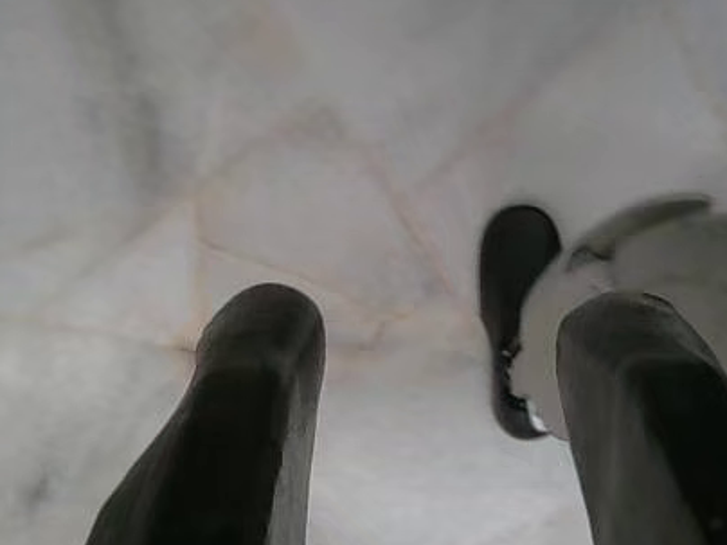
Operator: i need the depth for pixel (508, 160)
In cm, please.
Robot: 58.1 cm
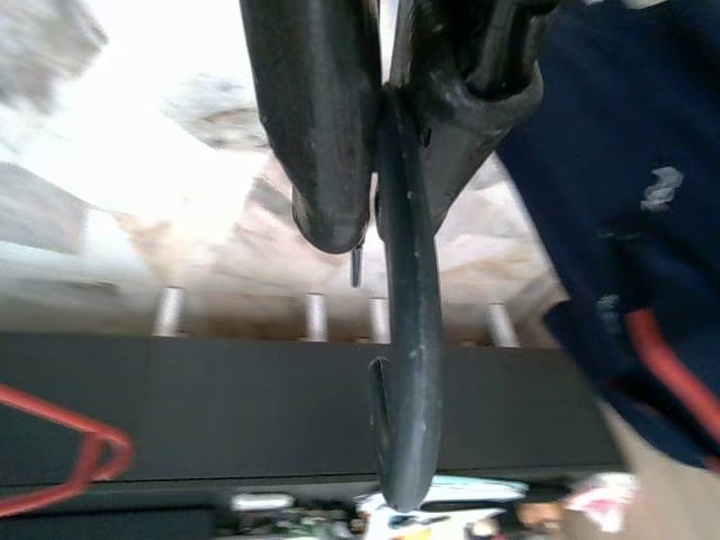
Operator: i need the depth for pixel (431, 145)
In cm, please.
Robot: 6.6 cm
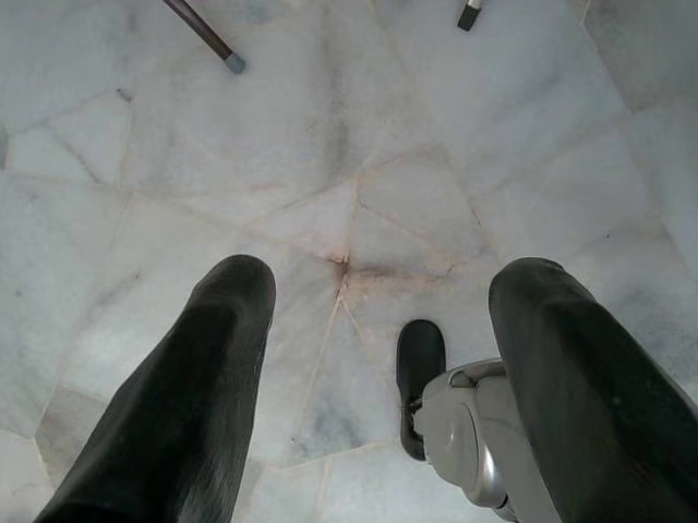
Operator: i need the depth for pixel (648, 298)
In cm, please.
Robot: 63.1 cm
